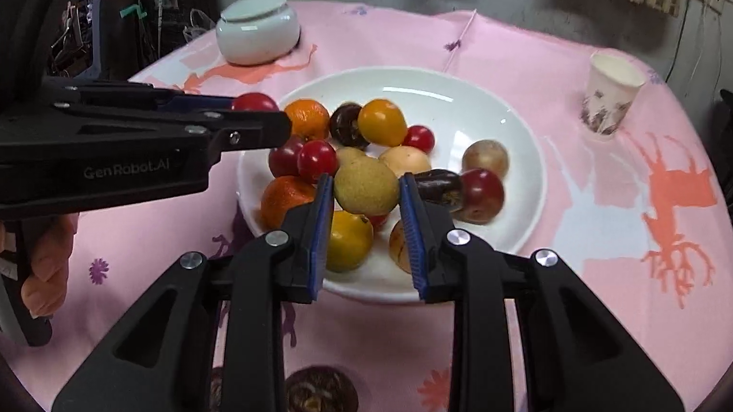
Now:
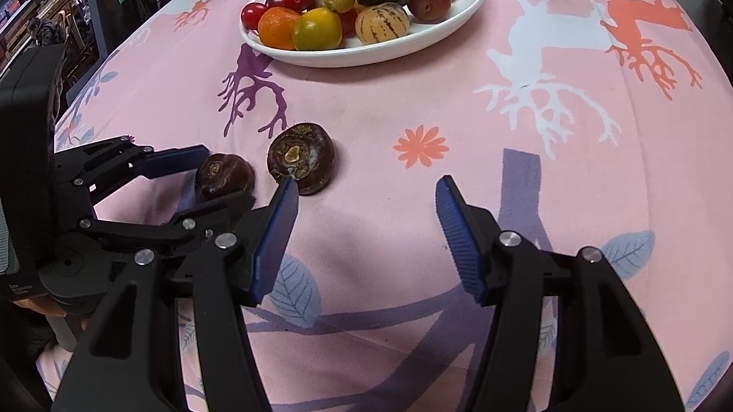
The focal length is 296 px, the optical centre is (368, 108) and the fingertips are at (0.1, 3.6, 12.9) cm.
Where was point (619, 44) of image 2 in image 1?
[654, 246]
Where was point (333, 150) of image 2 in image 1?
[357, 399]
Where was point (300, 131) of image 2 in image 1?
[321, 381]
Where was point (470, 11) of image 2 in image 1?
[528, 226]
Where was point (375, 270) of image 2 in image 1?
out of view
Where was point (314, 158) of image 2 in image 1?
[336, 410]
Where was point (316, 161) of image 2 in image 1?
out of view
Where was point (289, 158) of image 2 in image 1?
[309, 407]
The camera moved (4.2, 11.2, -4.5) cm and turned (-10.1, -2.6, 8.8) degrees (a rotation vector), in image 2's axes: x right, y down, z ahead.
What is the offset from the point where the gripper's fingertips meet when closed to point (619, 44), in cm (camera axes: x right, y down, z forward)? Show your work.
Match in image 1: (654, 246)
Lens distortion: too large to triangulate
Depth ~ 18.9 cm
Right of the camera ~ 22.4 cm
Down from the camera ~ -5.7 cm
From the fingertips = (right, down, depth) - fingertips = (22.4, -5.7, 18.9) - (0.1, 3.6, 12.9) = (22.3, -9.3, 6.0) cm
Would closing now pinch that exact spot? no
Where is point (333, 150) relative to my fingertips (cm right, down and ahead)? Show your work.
Match in image 1: (357, 399)
Lens distortion: too large to triangulate
Depth ~ 17.1 cm
Right of the camera = (x - centre x) * depth / focal length = (333 - 368) * 17.1 / 296 = -2.0 cm
Down from the camera = (y - centre y) * depth / focal length = (150 - 108) * 17.1 / 296 = 2.4 cm
From the fingertips = (right, down, depth) - fingertips = (-2.0, 2.4, 17.1) - (0.1, 3.6, 12.9) = (-2.1, -1.2, 4.2) cm
Would closing now pinch that exact spot? no
